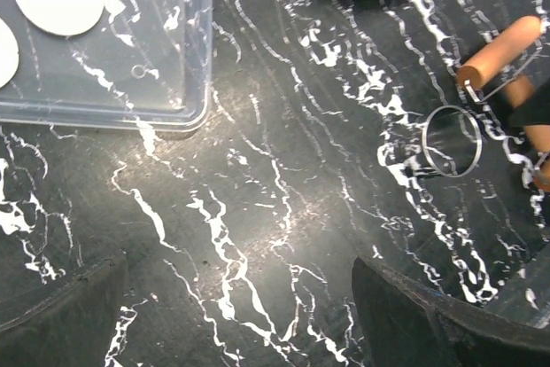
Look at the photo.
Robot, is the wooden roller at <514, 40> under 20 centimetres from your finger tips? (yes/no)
No
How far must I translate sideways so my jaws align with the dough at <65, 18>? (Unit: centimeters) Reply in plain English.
It's 13.5 centimetres left.
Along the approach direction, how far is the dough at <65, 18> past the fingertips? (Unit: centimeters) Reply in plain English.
22.4 centimetres along the approach axis.
